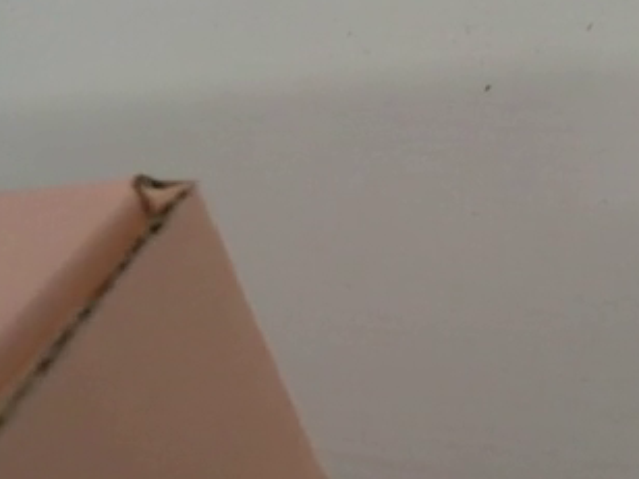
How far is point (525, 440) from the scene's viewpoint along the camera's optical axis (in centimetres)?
15.2

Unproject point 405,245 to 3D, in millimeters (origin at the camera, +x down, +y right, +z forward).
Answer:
(1, 19, 180)

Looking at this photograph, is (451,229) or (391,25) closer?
(451,229)

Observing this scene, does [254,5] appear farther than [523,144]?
Yes

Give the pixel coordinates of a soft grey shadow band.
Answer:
[598, 98]

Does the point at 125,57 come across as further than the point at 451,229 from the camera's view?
Yes

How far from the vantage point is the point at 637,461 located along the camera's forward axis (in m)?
0.14

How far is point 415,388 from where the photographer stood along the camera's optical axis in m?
0.17

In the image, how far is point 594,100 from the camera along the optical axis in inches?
6.98

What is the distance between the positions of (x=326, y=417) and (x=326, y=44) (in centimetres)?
9.8

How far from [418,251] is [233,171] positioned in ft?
0.18

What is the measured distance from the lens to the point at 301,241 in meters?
0.19

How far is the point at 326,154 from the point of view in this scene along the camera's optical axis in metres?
0.20

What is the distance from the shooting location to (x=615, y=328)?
0.15 m

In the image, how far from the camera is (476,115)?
0.19m

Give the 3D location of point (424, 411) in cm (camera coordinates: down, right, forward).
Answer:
(3.5, 2.1, 16.2)

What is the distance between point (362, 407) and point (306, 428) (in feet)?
0.04

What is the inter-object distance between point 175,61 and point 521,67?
98 mm
